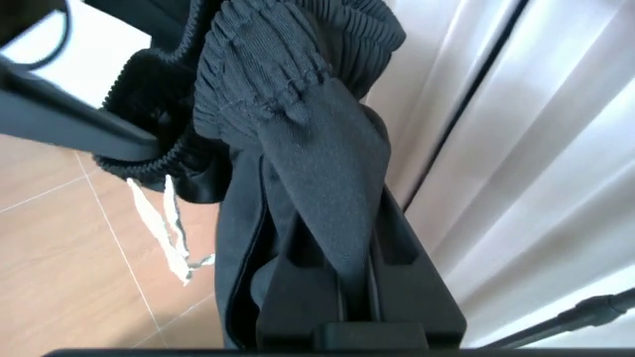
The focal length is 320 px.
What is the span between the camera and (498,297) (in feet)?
2.934

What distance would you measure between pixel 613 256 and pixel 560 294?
0.187 meters

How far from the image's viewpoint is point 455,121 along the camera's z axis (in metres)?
0.667

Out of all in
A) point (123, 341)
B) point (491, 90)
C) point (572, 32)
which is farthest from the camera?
point (123, 341)

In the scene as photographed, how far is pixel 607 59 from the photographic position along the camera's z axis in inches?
16.17

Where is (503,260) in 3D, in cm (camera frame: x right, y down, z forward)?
(46.0, 19.7, 77.9)

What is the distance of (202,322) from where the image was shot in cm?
109.3

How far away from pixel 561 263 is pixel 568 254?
0.118 feet

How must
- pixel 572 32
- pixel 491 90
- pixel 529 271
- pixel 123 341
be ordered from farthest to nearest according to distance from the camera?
pixel 123 341
pixel 529 271
pixel 491 90
pixel 572 32

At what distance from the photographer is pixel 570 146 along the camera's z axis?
50.6 centimetres

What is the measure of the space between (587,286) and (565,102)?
1.310 feet

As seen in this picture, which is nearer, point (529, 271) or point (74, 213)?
point (529, 271)

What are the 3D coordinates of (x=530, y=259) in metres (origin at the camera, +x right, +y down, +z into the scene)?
(0.489, 0.181, 0.724)

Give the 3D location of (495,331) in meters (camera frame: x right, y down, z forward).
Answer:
(0.568, 0.481, 1.002)

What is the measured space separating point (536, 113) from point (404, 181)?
1.344 feet

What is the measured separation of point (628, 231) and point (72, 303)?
1.496 m

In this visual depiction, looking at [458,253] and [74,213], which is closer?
[458,253]

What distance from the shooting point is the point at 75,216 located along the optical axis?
1.248 metres

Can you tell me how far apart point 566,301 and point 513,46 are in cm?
58.1

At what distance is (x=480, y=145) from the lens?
0.638 m

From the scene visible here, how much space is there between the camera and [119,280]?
1.132 metres

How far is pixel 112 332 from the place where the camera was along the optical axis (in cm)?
104.5

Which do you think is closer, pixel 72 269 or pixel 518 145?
pixel 518 145
